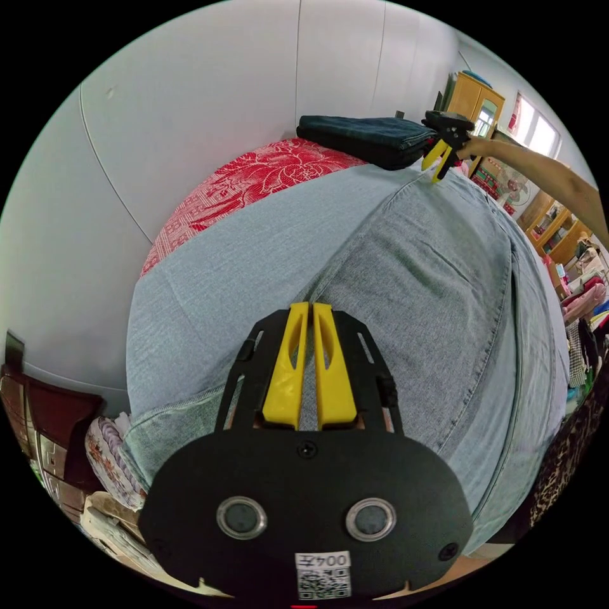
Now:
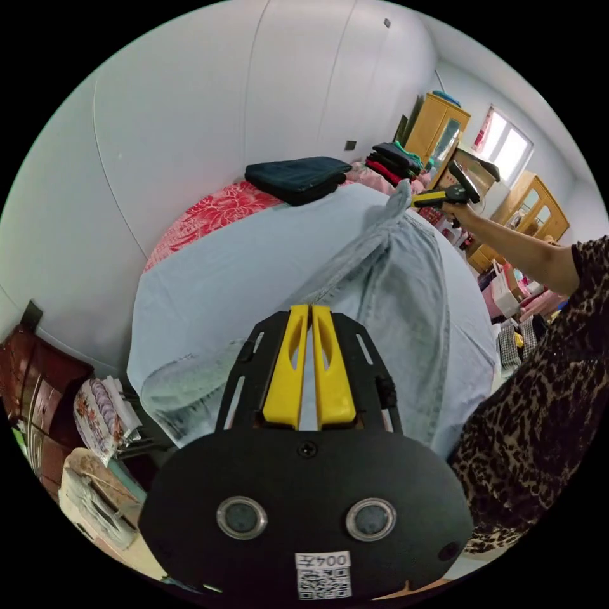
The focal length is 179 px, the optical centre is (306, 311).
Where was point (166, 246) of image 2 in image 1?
[183, 223]
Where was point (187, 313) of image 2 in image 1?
hidden
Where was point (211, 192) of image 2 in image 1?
[251, 149]
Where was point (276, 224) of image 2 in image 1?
[377, 190]
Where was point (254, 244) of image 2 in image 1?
[361, 218]
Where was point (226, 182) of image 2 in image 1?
[270, 138]
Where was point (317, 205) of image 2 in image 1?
[411, 174]
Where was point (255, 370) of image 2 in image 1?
on the gripper
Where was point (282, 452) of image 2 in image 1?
on the gripper
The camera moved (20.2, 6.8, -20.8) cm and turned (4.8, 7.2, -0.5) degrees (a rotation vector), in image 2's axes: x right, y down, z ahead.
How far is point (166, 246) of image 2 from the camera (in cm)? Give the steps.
Same point in image 1: (183, 223)
Lens distortion: too large to triangulate
Estimated depth ≈ 43.3 cm
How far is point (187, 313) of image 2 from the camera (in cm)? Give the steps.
Same point in image 1: hidden, so can't triangulate
Estimated depth ≈ 34.9 cm
